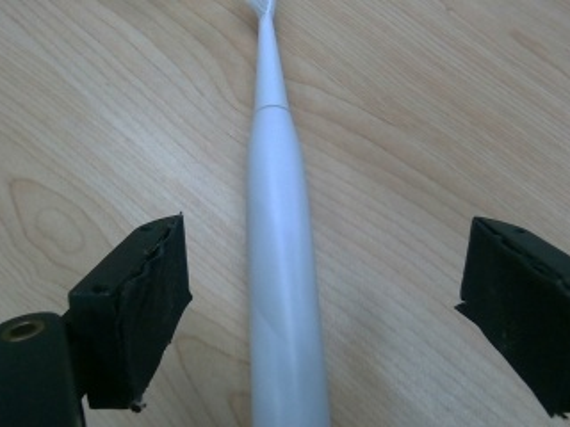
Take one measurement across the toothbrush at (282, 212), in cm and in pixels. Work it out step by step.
Actual size ≈ 2.3 cm
Endpoints: (249, 214), (309, 212)
Size in the image = √((309 - 249)² + (214 - 212)²) = 60 px
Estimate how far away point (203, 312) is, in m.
0.147
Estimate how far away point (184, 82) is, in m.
0.184
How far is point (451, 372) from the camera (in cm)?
14.4
